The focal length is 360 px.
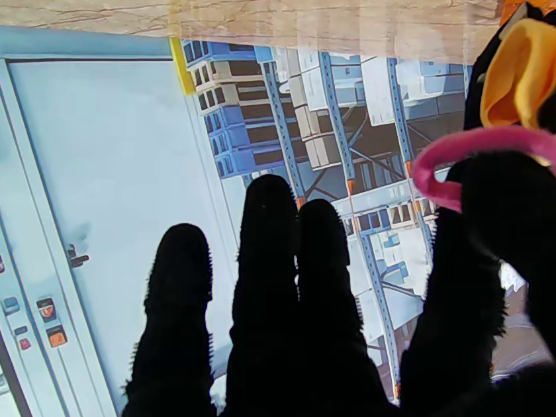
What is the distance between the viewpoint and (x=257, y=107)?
495 mm

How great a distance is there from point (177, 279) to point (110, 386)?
37.5 centimetres

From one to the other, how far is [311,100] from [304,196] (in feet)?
0.478

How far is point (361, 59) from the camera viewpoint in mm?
583

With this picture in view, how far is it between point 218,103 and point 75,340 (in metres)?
0.306

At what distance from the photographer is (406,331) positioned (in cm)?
62.6

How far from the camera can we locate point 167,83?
44.4 cm

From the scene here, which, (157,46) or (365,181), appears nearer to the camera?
(157,46)

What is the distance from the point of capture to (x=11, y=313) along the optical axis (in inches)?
15.01

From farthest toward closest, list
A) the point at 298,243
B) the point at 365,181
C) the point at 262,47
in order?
1. the point at 365,181
2. the point at 262,47
3. the point at 298,243

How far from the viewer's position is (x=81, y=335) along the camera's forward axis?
15.99 inches

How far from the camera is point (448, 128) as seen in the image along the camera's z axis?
0.692 meters

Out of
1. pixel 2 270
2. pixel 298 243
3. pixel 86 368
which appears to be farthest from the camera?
pixel 86 368

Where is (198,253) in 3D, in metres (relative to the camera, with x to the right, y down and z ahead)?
(-0.025, 0.015, 0.123)

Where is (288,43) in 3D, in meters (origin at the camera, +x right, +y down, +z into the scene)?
(0.015, -0.220, 0.480)

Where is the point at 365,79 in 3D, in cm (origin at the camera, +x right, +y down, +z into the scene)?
(14.8, -21.5, 58.7)

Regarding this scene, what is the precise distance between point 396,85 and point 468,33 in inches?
6.37

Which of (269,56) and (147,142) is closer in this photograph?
(147,142)

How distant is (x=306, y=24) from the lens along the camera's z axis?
403 millimetres

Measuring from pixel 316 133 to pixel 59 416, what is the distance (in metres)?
0.449

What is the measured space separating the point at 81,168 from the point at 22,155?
0.049m

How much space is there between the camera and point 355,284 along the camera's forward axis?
57.1 centimetres

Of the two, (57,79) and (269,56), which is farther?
(269,56)
